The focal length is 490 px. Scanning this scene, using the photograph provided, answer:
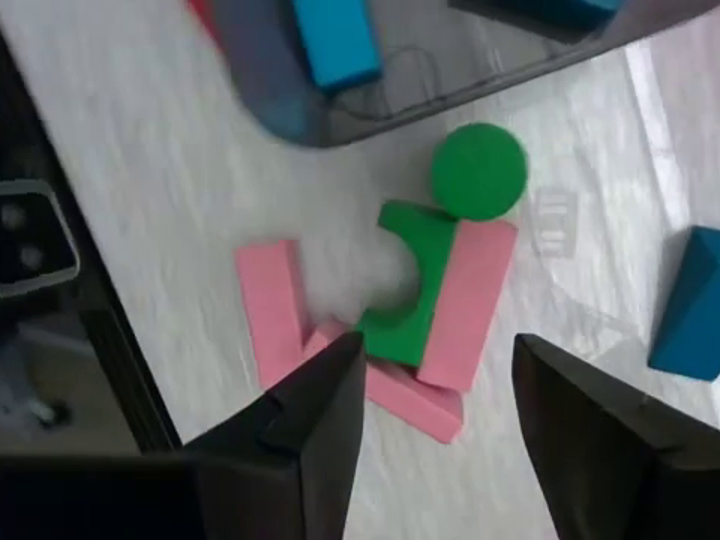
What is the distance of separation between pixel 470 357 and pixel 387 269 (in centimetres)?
5.3

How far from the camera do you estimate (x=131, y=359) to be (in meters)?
0.256

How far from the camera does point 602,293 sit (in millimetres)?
203

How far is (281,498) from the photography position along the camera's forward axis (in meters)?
0.053

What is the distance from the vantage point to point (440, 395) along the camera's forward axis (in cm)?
20.9

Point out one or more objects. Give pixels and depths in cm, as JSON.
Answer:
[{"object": "green ball", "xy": [479, 167], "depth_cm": 14.2}, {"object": "green arch", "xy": [438, 267], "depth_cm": 19.2}, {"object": "pink bar", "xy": [467, 303], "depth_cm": 19.9}, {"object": "blue block", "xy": [717, 296], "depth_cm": 17.8}]

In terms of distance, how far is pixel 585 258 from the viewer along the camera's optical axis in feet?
0.661

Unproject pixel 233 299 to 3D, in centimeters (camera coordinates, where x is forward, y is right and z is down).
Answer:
(23.8, -6.0, 1.4)

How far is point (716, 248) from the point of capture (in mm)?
179

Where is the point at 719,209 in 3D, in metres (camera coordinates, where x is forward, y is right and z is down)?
(0.186, 0.147, -0.025)

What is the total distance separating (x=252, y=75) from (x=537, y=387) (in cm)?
16.3

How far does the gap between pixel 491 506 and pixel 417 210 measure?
0.502ft

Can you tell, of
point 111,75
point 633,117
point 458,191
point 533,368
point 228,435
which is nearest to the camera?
point 228,435

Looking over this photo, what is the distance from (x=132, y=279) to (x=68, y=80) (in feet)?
0.311

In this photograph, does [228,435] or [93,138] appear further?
[93,138]

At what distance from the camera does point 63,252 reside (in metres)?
0.230

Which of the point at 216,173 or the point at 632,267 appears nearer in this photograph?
the point at 632,267

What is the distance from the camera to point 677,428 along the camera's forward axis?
0.200ft
